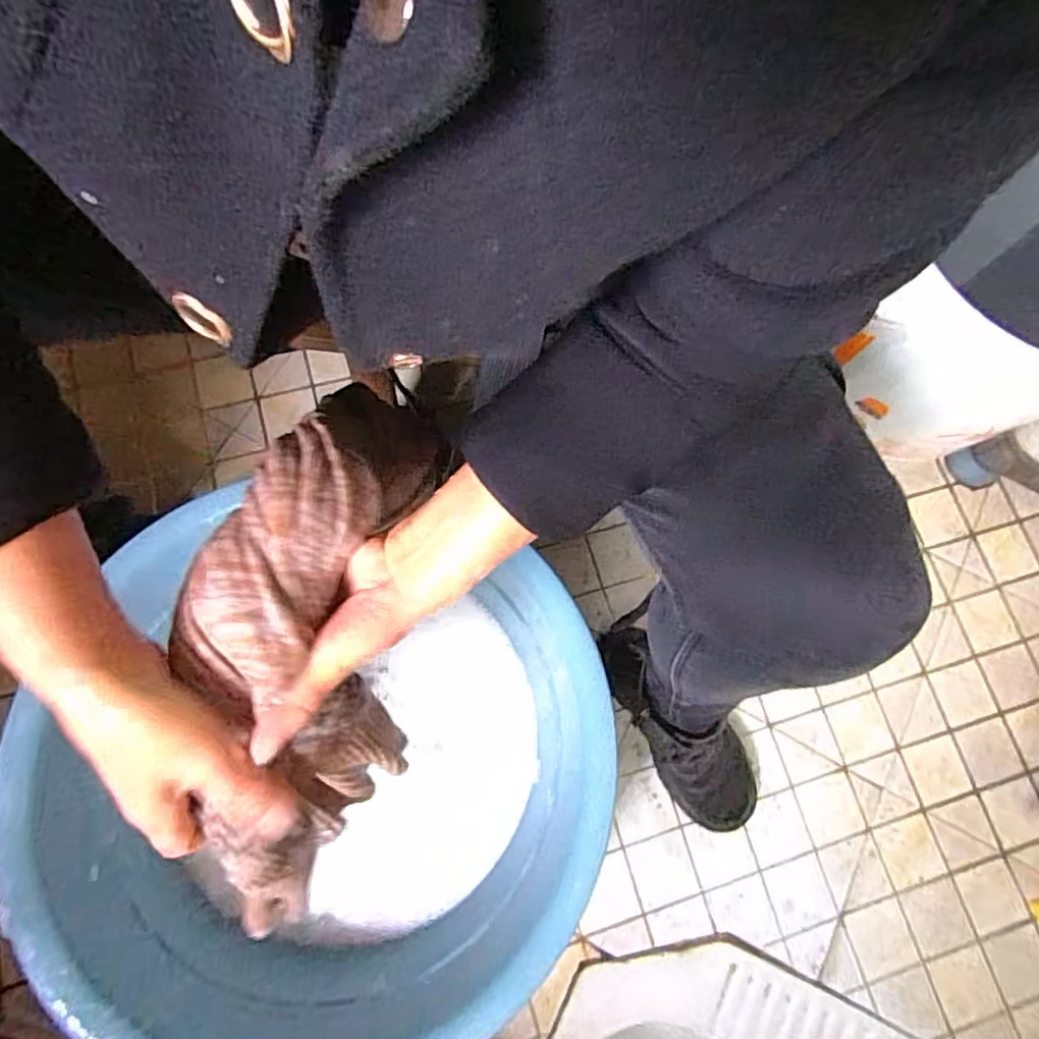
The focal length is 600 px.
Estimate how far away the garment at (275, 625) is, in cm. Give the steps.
Endpoints: (330, 393), (254, 938)
Real span: about 29.9 cm
Span in pixels = sqrt((330 - 254)^2 + (938 - 393)^2) = 550 px
Depth = focal length * real span / span in pixels = 600 * 29.9 / 550 = 32.6 cm
